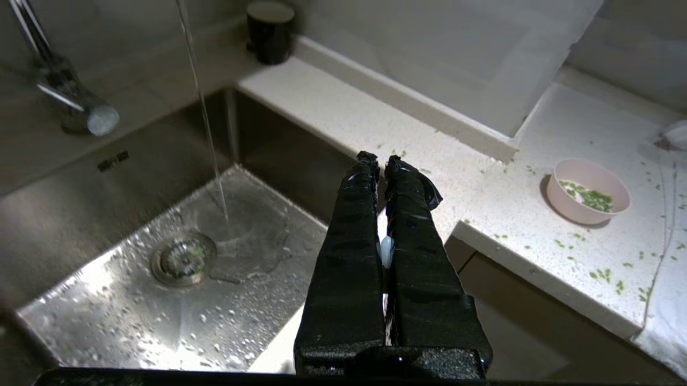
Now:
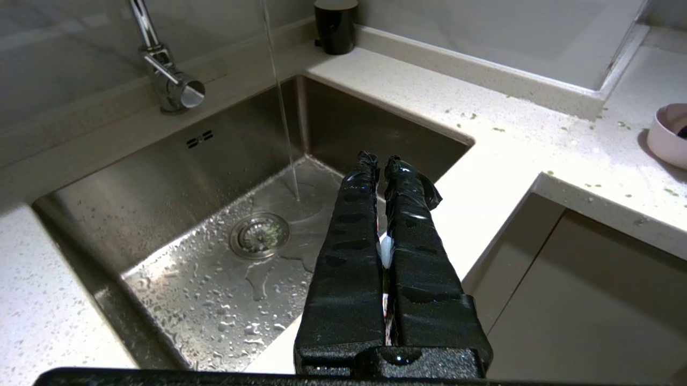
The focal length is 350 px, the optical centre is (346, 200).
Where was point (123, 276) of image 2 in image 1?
[21, 314]
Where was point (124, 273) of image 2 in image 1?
[22, 310]
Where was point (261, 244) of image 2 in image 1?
[187, 268]
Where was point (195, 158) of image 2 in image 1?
[108, 180]
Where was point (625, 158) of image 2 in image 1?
[528, 206]
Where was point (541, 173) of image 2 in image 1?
[459, 222]
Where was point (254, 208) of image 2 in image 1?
[178, 226]
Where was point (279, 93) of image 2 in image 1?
[203, 107]
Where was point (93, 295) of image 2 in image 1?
out of view
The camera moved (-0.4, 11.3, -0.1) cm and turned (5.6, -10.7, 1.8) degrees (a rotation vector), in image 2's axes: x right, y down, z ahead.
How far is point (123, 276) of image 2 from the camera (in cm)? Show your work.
Match in image 1: (21, 314)
Lens distortion: small
With the camera's turn undone = (21, 314) rotated by (-5.6, 10.7, -1.8) degrees = (121, 343)
Disparity in y = 343 − 276 = 67 px
Pixels from centre = 343 − 200 = 143 px
Depth = (focal length × move down − pixels from centre × move ahead) ÷ disparity = (350 × 11.3 − 143 × (-0.1)) ÷ 67 = (3955 − (-14.3)) ÷ 67 = 3969.3 ÷ 67 = 59.2 cm
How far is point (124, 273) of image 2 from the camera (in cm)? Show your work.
Match in image 1: (22, 310)
Lens distortion: small
With the camera's turn undone = (22, 310) rotated by (-5.6, 10.7, -1.8) degrees = (122, 339)
Disparity in y = 339 − 273 = 66 px
Pixels from centre = 339 − 200 = 139 px
Depth = (focal length × move down − pixels from centre × move ahead) ÷ disparity = (350 × 11.3 − 139 × (-0.1)) ÷ 66 = (3955 − (-13.9)) ÷ 66 = 3968.9 ÷ 66 = 60.1 cm
